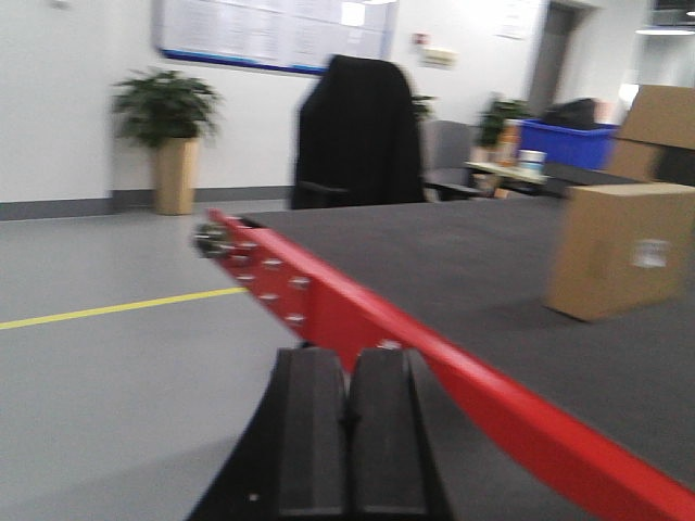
Camera-to-pixel <287, 394> range?
a) 5 cm b) 10 cm
b)
Can you tell how far pixel <619, 396> is from the camera?
a) 6 cm b) 50 cm c) 25 cm d) 12 cm
b)
What's the camera depth reading for pixel <75, 308>?
a) 50 cm b) 484 cm c) 107 cm d) 227 cm
d)
does pixel <54, 457> exceed 90 cm in distance from the camera
a) No b) Yes
b)
In this picture, how far from the camera is pixel <556, 427>?
a) 42 cm b) 64 cm
a)
What's the distance from my viewpoint to pixel <624, 390>?
a) 216 cm b) 105 cm c) 51 cm
c)
Quick one: depth of pixel <188, 52>?
a) 355 cm b) 606 cm c) 208 cm
a)
